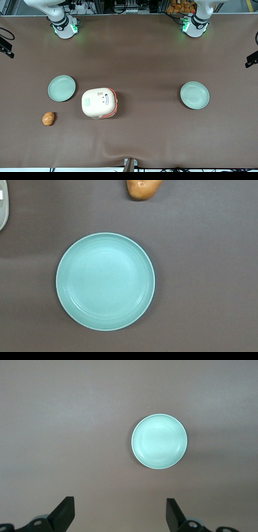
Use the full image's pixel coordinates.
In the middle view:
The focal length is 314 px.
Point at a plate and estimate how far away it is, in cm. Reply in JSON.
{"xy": [106, 281], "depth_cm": 64.4}
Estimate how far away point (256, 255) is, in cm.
65.0
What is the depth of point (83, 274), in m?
0.64
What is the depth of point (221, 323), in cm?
65.6
